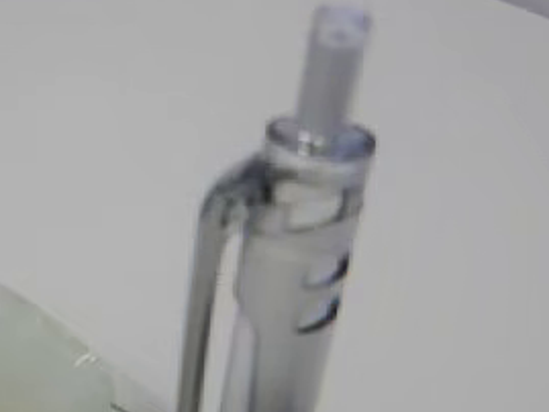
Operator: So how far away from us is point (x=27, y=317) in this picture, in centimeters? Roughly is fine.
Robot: 44 centimeters.
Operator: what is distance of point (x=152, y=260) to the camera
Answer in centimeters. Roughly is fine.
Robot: 56 centimeters.
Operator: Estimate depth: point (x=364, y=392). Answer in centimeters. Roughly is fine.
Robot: 50 centimeters.
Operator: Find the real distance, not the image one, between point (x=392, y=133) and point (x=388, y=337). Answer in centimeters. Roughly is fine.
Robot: 21 centimeters.
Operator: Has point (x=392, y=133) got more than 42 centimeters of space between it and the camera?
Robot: Yes.
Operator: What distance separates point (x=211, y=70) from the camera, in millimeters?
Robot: 735 millimeters.
